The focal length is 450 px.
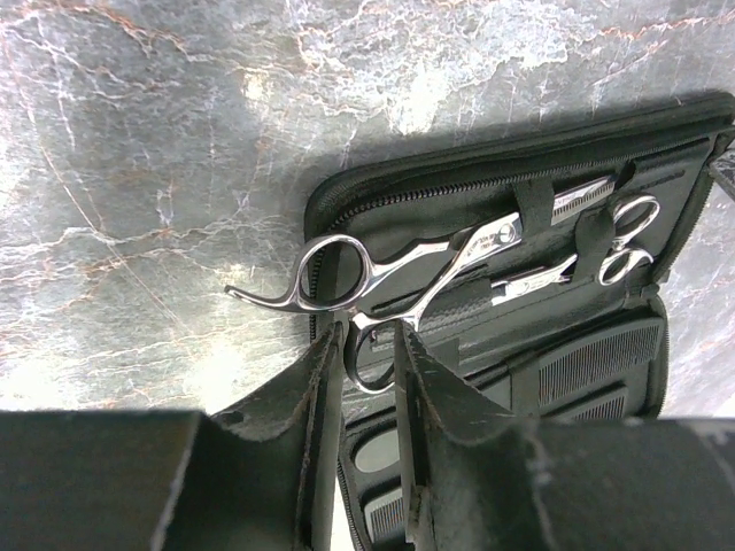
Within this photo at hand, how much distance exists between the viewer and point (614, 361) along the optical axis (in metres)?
0.268

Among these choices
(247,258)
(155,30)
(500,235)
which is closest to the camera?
(155,30)

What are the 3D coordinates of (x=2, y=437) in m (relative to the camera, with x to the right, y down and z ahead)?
(-0.027, 0.012, 0.033)

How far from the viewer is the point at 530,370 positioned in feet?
0.792

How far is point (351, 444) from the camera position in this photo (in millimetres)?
208

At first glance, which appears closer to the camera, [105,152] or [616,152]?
[105,152]

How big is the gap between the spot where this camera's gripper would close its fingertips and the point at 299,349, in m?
0.043

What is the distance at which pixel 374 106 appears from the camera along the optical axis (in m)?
0.135

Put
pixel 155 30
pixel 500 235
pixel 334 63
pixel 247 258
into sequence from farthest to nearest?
pixel 500 235 > pixel 247 258 > pixel 334 63 > pixel 155 30

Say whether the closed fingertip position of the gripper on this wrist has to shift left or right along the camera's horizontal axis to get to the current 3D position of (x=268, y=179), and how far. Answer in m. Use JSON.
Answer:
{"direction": "left", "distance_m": 0.030}

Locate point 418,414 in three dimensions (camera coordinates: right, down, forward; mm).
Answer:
(9, 29, 94)

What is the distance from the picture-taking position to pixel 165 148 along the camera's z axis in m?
0.116

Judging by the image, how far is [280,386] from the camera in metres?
0.092

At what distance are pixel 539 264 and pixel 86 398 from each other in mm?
186

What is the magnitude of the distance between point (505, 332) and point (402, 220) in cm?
10.4

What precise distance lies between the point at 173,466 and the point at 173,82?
10.0 cm

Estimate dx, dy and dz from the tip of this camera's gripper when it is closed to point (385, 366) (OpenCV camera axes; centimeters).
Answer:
(0.6, 1.9, 3.9)

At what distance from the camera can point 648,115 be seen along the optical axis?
18.7cm

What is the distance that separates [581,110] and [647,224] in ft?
0.238

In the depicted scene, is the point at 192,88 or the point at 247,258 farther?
the point at 247,258

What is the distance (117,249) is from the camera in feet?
0.410

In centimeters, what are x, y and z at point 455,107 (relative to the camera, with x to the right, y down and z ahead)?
(2.7, -5.6, 14.8)

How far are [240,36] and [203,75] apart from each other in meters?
0.013

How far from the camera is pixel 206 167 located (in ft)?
0.403

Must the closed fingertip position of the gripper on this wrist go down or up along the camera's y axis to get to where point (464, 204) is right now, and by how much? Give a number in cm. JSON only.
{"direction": "up", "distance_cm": 4.4}

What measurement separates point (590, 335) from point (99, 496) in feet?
0.861

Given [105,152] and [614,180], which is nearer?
[105,152]
